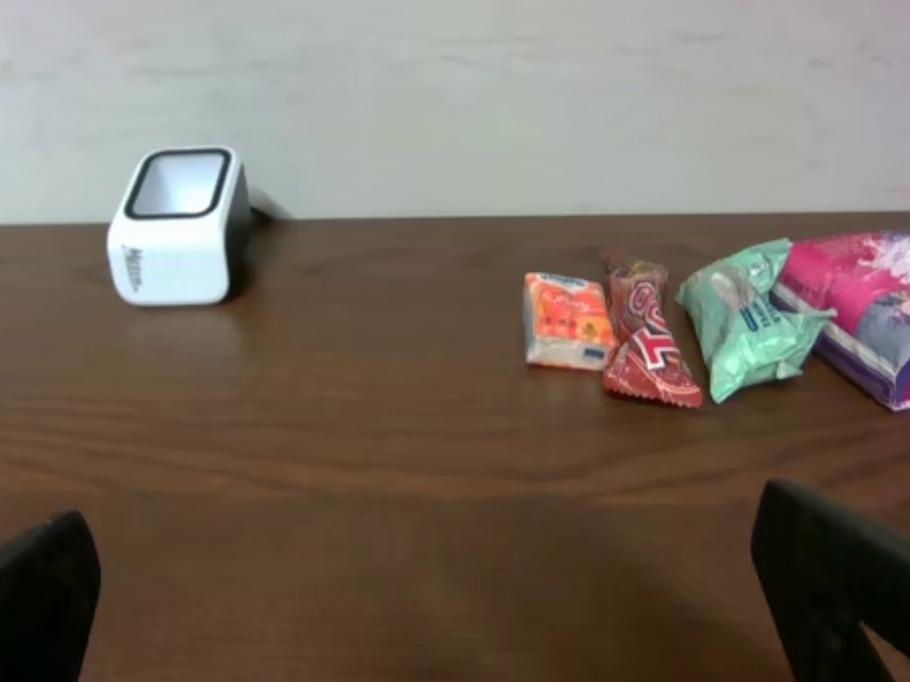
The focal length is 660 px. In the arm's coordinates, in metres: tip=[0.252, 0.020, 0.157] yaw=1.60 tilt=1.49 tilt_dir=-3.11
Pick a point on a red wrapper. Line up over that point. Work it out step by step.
Red wrapper: pixel (646, 372)
Going straight down, the gripper lands: below the picture
Offset right in the picture ≈ 0.127 m
Offset up in the picture ≈ 0.237 m
Picture right, in the arm's axes = (cos(yaw), sin(yaw)) = (cos(1.60), sin(1.60)) = (-0.029, 1.000)
Picture up, in the arm's axes = (-sin(yaw), cos(yaw)) = (-1.000, -0.029)
Move = offset right · picture right + offset up · picture up = 0.127 · (-0.029, 1.000) + 0.237 · (-1.000, -0.029) = (-0.241, 0.120) m
Target = tip + move = (0.252, 0.020) + (-0.241, 0.120) = (0.011, 0.140) m
Length of the move = √((-0.241)² + 0.120²) = 0.269 m
Lined up to begin with (within 0.02 m)? 0.269 ≥ 0.02, so no
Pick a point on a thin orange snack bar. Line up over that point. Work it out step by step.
Thin orange snack bar: pixel (565, 311)
Going straight down, the gripper lands: below the picture
Offset right in the picture ≈ 0.092 m
Offset up in the picture ≈ 0.290 m
Picture right, in the arm's axes = (cos(yaw), sin(yaw)) = (cos(1.60), sin(1.60)) = (-0.029, 1.000)
Picture up, in the arm's axes = (-sin(yaw), cos(yaw)) = (-1.000, -0.029)
Move = offset right · picture right + offset up · picture up = 0.092 · (-0.029, 1.000) + 0.290 · (-1.000, -0.029) = (-0.293, 0.084) m
Target = tip + move = (0.252, 0.020) + (-0.293, 0.084) = (-0.041, 0.104) m
Length of the move = √((-0.293)² + 0.084²) = 0.305 m
Lined up to begin with (within 0.02 m)? 0.305 ≥ 0.02, so no
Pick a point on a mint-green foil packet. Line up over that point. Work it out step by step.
Mint-green foil packet: pixel (759, 337)
Going straight down, the gripper lands: below the picture
Offset right in the picture ≈ 0.190 m
Offset up in the picture ≈ 0.247 m
Picture right, in the arm's axes = (cos(yaw), sin(yaw)) = (cos(1.60), sin(1.60)) = (-0.029, 1.000)
Picture up, in the arm's axes = (-sin(yaw), cos(yaw)) = (-1.000, -0.029)
Move = offset right · picture right + offset up · picture up = 0.190 · (-0.029, 1.000) + 0.247 · (-1.000, -0.029) = (-0.253, 0.183) m
Target = tip + move = (0.252, 0.020) + (-0.253, 0.183) = (-0.001, 0.203) m
Length of the move = √((-0.253)² + 0.183²) = 0.312 m
Lined up to begin with (within 0.02 m)? 0.312 ≥ 0.02, so no
